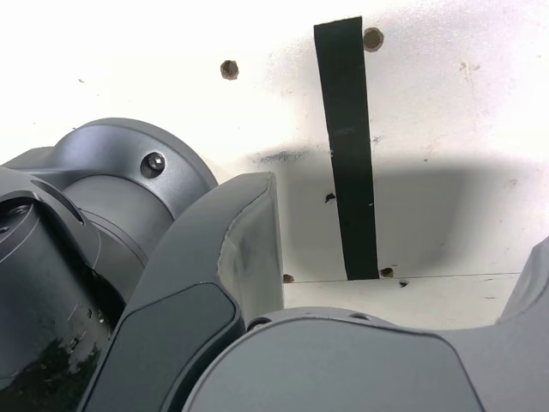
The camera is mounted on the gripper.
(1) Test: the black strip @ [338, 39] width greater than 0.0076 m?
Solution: yes
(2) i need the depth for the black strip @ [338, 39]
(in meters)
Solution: About 0.142 m.
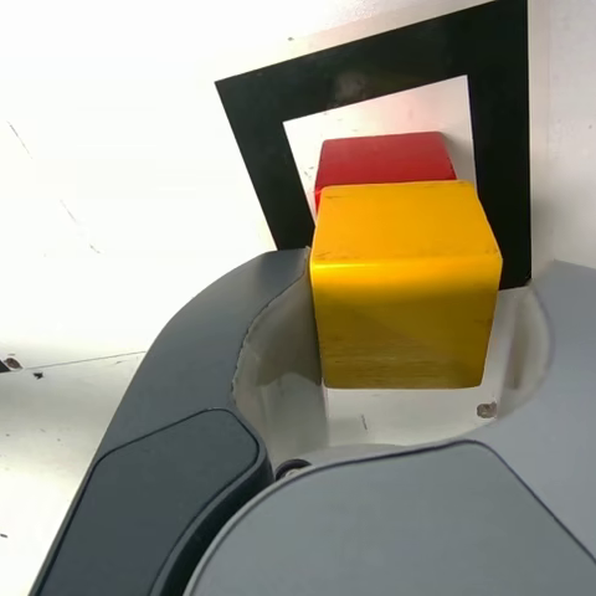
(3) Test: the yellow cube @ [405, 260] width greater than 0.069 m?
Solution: no
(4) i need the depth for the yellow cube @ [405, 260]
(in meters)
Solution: About 0.099 m.
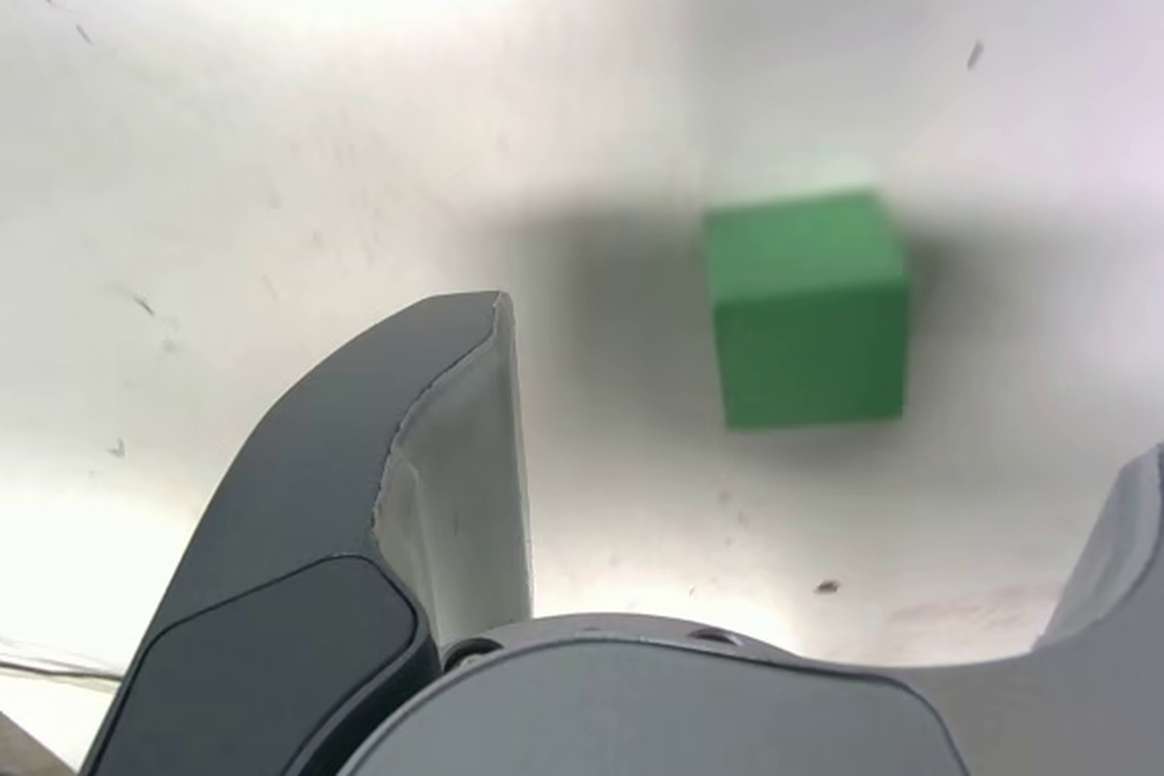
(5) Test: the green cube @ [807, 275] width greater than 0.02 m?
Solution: yes
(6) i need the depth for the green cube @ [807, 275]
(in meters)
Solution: About 0.168 m.
